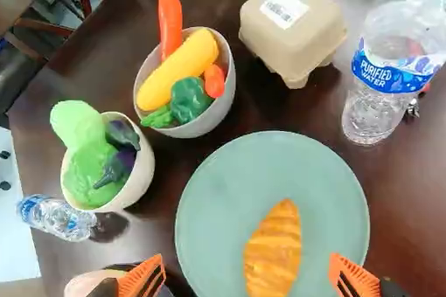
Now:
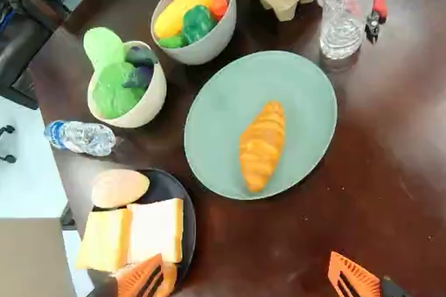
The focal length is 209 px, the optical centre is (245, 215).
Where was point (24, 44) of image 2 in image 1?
[18, 72]
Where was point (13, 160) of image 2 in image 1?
[8, 187]
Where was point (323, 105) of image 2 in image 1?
[350, 208]
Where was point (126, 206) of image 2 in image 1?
out of view
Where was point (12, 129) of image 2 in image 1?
[7, 154]
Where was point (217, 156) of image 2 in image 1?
[215, 258]
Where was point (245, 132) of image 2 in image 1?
[251, 245]
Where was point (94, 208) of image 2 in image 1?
out of view
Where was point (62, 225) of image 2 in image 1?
hidden
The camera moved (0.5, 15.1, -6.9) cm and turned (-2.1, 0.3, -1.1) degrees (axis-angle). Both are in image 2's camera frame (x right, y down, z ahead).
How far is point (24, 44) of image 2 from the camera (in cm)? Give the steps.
Match in image 1: (18, 72)
Lens distortion: too large to triangulate
Estimated depth ≈ 144.6 cm
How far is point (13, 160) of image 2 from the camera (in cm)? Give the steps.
Match in image 1: (8, 187)
Lens distortion: too large to triangulate
Estimated depth ≈ 189.1 cm
